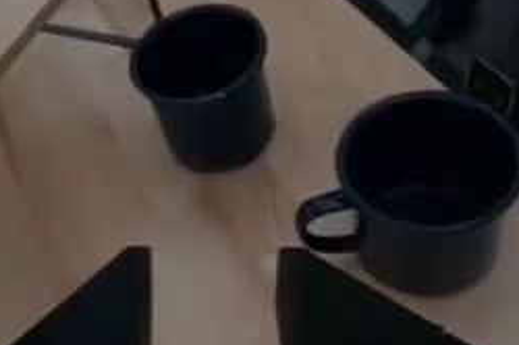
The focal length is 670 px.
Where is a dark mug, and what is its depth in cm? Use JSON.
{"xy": [430, 152], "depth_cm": 43.9}
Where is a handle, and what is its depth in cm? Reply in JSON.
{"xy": [322, 204], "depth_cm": 40.5}
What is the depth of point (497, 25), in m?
1.578
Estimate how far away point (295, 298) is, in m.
0.093
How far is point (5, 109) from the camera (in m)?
0.641
